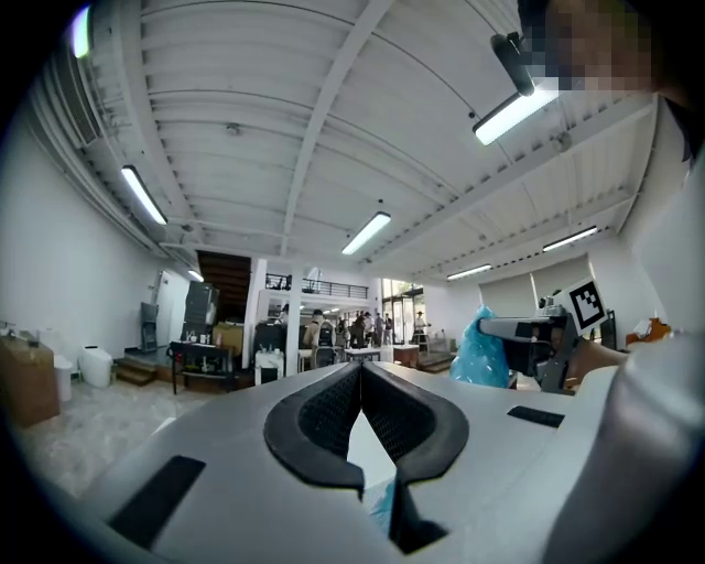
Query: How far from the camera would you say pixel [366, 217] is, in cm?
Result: That's 241 centimetres.
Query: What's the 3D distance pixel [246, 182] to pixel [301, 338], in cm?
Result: Somewhere around 292 centimetres.
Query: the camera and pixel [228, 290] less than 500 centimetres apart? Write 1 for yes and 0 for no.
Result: 1
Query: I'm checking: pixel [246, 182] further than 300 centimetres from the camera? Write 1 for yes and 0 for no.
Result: 0
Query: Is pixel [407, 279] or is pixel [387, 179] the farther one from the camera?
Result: Pixel [407, 279] is farther.
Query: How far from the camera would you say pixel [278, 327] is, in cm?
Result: Approximately 313 centimetres.
